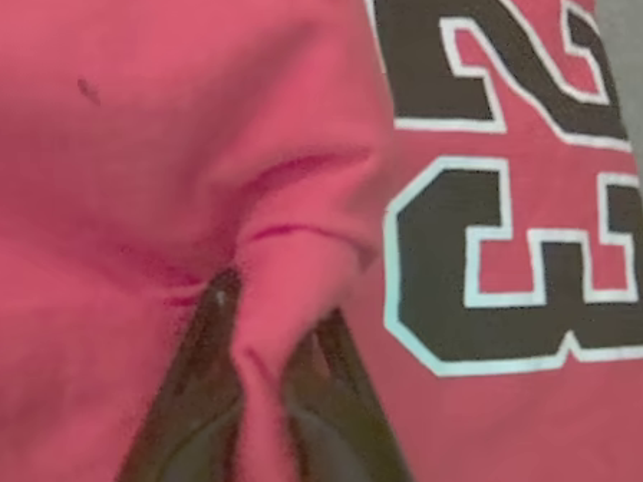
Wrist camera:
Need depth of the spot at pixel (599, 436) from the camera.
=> The depth is 15.6 cm.
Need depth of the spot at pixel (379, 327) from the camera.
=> The depth is 13.4 cm.
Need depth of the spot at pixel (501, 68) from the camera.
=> The depth is 15.9 cm.
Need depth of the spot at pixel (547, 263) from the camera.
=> The depth is 15.3 cm.
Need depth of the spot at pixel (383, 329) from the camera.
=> The depth is 13.4 cm.
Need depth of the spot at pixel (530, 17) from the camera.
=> The depth is 17.0 cm.
